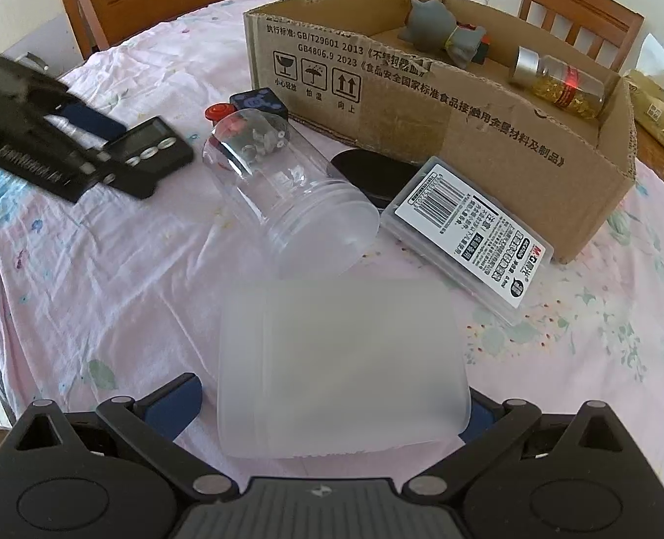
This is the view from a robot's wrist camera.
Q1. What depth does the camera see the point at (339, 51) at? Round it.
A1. ~0.18 m

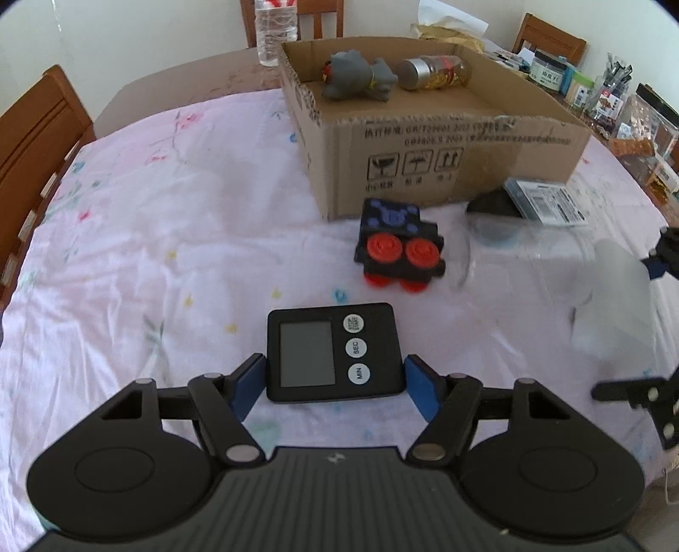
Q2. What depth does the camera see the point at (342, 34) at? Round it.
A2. ~0.93 m

